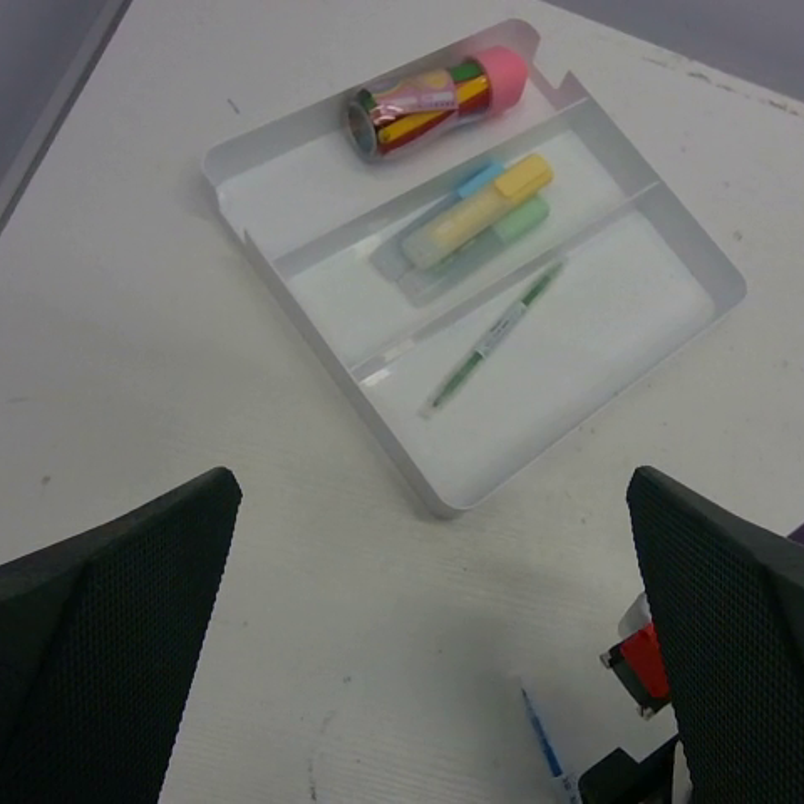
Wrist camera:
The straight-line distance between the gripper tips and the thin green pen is 302 millimetres.
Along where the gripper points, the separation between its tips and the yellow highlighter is 286 millimetres.
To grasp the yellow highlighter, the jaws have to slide right.
